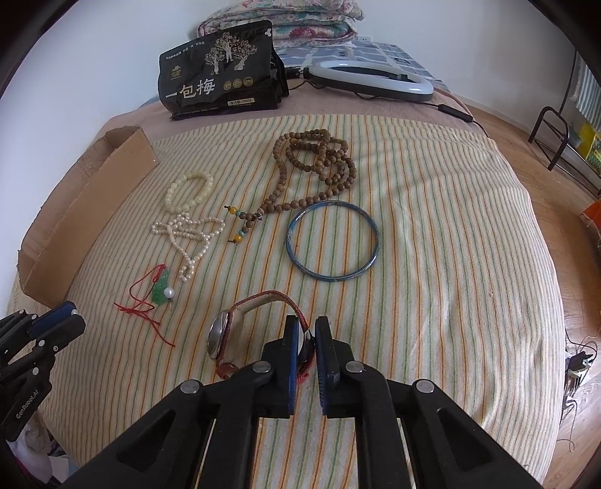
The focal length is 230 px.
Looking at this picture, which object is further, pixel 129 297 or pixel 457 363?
pixel 129 297

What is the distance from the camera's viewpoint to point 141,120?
384 mm

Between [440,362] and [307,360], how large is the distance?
90mm

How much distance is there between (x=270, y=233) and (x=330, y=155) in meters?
0.103

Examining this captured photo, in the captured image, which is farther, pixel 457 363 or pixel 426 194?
pixel 426 194

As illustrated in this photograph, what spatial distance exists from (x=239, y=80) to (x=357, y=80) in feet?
0.605

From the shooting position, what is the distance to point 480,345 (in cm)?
12.1

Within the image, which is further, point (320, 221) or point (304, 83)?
point (304, 83)

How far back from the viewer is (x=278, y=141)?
22.2 cm

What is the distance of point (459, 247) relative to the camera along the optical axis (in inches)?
6.28

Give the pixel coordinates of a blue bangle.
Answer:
(332, 245)

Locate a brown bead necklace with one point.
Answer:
(316,162)

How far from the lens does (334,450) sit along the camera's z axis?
0.103m

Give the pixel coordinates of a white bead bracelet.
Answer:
(188, 190)

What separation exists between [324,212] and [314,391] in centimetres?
13.2

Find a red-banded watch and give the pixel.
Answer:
(225, 335)

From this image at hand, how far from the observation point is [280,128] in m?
0.255

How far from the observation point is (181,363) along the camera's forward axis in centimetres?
13.4

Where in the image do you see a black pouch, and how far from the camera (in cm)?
(218, 83), 27.1 cm

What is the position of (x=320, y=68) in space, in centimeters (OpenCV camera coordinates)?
(3.2, -35.0, 31.1)

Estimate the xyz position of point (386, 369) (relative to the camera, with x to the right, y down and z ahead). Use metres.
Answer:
(0.051, 0.066, 0.124)

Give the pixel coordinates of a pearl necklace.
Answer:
(188, 233)

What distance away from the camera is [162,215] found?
0.201 m
